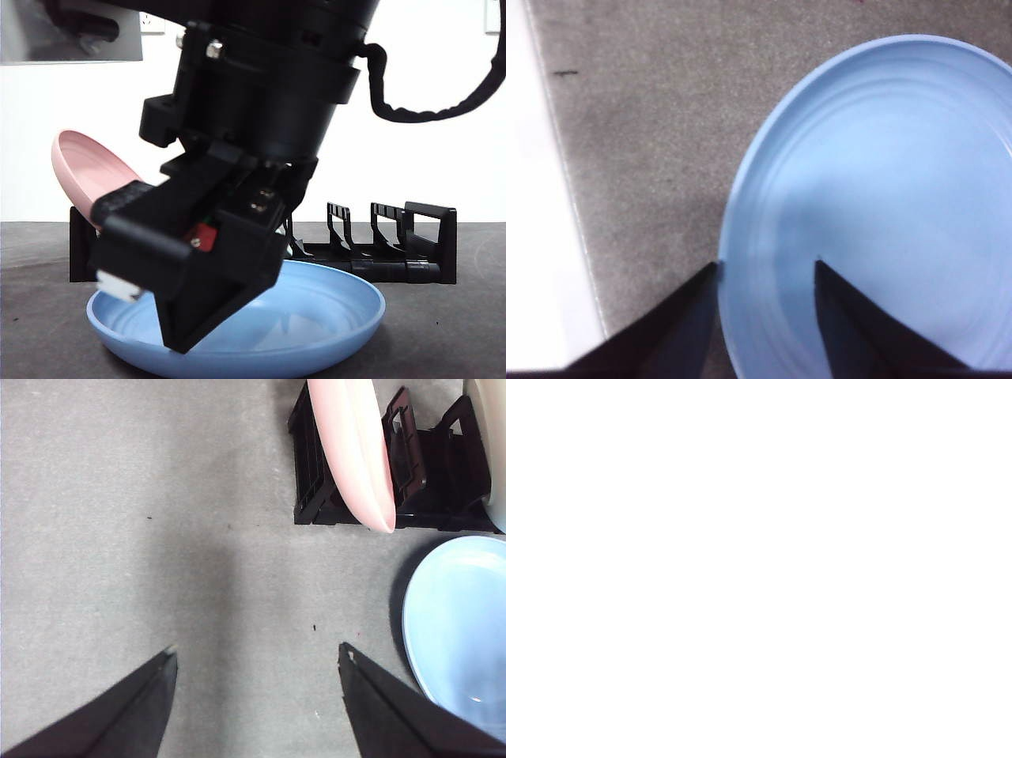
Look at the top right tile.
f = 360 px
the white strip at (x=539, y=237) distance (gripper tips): 87 millimeters
